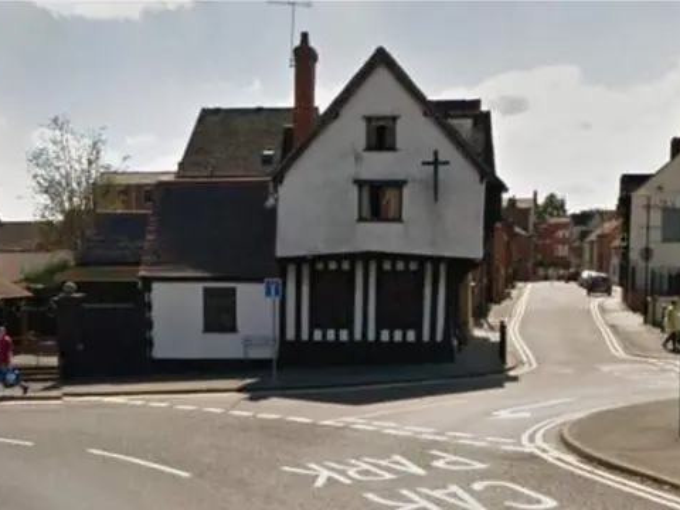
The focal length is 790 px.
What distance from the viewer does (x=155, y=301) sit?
25.6m

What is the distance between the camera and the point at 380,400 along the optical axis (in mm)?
19010

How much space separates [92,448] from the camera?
44.7 ft

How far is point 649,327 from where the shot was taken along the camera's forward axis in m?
34.3

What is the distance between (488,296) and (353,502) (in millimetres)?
37889

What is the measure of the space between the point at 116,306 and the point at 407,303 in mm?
9078

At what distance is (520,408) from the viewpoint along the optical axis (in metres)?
17.4

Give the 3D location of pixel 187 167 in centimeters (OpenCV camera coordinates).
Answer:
(-893, -512, 4678)

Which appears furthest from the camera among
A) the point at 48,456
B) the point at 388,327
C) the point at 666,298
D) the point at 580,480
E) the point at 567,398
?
the point at 666,298

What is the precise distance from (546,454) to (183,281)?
15.3 metres

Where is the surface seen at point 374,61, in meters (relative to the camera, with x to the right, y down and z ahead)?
(1.11, -6.19, 25.32)

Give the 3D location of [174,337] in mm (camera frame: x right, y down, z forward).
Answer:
(-5279, 2653, 25528)

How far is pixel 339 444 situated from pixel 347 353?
11.4 metres

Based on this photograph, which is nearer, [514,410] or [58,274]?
[514,410]

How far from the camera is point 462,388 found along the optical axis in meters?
20.6

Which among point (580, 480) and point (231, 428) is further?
point (231, 428)

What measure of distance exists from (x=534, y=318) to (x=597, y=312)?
4904 mm

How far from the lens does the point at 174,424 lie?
16.0m

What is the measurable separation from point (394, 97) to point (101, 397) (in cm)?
1273

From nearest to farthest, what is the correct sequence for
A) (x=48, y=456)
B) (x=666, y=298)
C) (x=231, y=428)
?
1. (x=48, y=456)
2. (x=231, y=428)
3. (x=666, y=298)

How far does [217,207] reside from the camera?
2768cm

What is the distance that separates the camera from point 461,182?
82.6 feet

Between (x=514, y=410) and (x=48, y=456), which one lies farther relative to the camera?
(x=514, y=410)
